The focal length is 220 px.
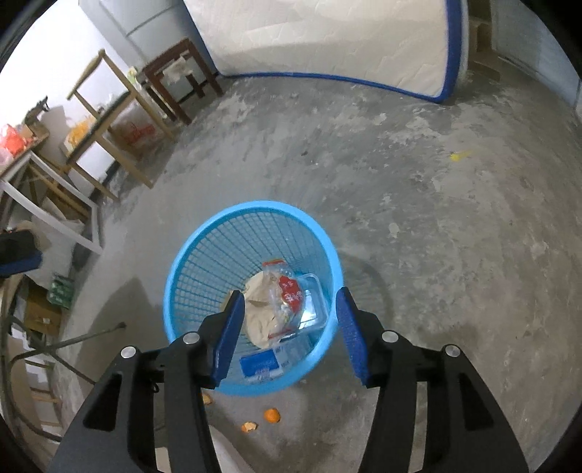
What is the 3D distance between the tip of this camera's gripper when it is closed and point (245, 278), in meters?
0.277

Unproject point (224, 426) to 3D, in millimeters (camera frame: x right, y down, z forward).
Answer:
(-140, 410, 356)

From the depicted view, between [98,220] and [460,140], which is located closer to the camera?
[460,140]

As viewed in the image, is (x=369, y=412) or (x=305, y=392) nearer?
(x=369, y=412)

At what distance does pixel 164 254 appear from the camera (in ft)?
2.089

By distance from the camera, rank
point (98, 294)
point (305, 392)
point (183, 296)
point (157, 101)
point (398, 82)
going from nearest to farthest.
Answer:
1. point (183, 296)
2. point (305, 392)
3. point (398, 82)
4. point (98, 294)
5. point (157, 101)

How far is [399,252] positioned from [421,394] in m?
0.284

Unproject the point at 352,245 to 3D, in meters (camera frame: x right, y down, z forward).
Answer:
(0.132, 0.010, 0.453)

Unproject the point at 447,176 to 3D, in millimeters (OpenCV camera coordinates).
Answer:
(394, -158, 440)

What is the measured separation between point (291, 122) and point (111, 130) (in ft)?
3.470

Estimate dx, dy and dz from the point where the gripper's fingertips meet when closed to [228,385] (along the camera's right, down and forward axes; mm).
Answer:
(-68, 128, 81)

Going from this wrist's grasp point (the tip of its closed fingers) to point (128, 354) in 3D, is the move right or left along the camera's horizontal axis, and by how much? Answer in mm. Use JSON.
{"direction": "left", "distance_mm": 59}

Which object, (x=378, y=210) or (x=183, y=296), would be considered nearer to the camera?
(x=183, y=296)

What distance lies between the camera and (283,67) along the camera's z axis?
2.900ft

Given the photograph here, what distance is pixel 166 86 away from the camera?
0.801 metres

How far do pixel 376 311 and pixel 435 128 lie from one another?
564 millimetres

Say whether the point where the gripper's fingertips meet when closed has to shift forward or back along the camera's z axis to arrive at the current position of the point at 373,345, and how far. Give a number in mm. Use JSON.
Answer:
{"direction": "back", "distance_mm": 59}

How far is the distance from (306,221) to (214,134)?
0.811 m

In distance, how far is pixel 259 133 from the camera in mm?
739

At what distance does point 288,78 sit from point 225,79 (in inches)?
24.39

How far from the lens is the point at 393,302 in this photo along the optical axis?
0.377 meters

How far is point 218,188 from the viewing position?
67.4 cm

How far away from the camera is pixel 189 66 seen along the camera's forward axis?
0.822 meters

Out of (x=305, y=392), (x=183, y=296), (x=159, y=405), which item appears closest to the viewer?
(x=183, y=296)

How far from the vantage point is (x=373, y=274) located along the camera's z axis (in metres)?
0.413

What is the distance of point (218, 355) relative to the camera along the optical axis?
0.070 m

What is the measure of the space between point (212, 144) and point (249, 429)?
94.7 cm
